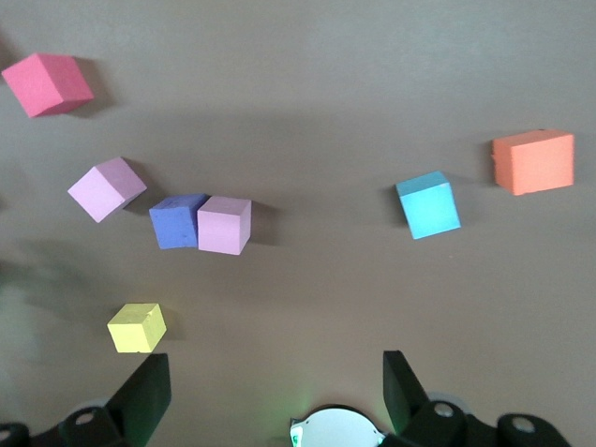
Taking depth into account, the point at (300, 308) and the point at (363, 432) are 10.4 in apart.
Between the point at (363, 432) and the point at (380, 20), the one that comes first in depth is the point at (380, 20).
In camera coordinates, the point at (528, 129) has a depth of 17.3 in.
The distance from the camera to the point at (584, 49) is 15.8 in.
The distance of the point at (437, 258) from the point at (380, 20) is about 12.7 in.
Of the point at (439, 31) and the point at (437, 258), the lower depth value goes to the point at (439, 31).
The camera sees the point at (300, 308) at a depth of 23.2 in.
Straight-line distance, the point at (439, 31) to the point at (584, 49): 6.3 in.
